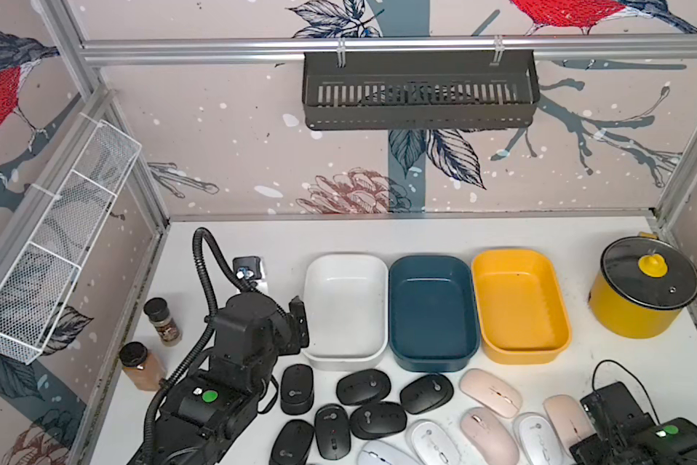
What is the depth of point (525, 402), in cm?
93.5
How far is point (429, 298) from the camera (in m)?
1.076
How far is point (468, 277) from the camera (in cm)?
104.0
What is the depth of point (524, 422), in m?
0.889
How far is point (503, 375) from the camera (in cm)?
96.8
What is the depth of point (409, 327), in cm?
101.7
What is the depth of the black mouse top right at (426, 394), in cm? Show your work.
Real size ~ 10.1 cm
Opposite edges: (399, 403), (453, 384)
Size in the image = sqrt((453 - 399)**2 + (403 - 384)**2) = 57 px
Focal length ~ 530 px
Depth = focal length * real size / size in the image = 530 * 10.1 / 57 = 93.9 cm
